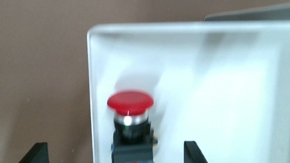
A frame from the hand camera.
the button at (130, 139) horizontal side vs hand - right
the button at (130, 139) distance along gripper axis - 2.6 centimeters
